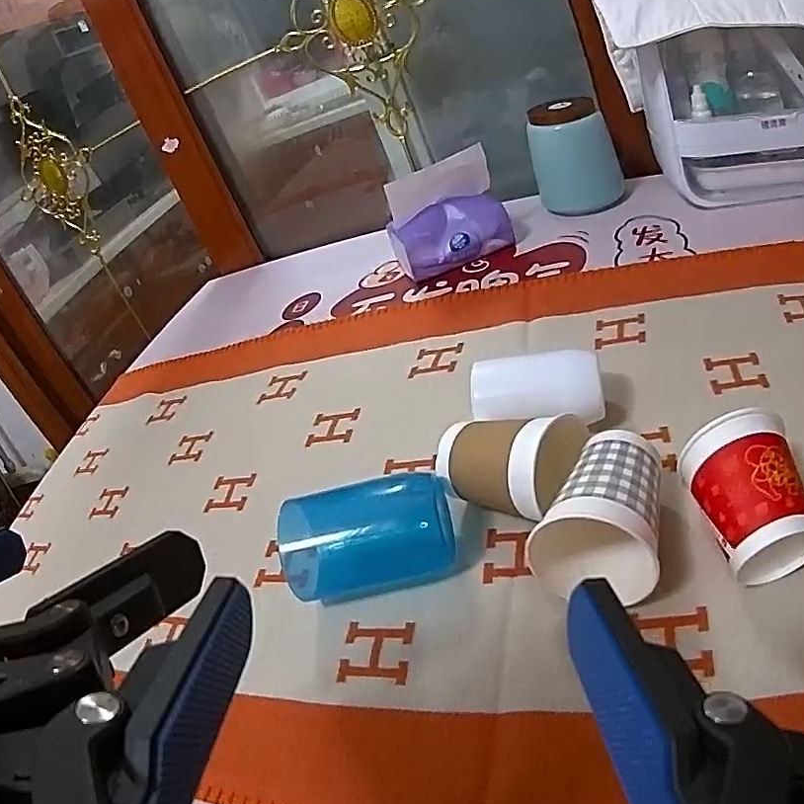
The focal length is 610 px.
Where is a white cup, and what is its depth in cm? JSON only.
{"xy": [541, 384], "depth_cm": 39.6}
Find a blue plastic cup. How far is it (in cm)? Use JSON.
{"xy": [370, 535], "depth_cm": 35.9}
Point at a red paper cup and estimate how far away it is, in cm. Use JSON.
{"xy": [739, 468], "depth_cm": 27.9}
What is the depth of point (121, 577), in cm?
12.6
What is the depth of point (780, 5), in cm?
41.4
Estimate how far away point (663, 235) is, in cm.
59.8
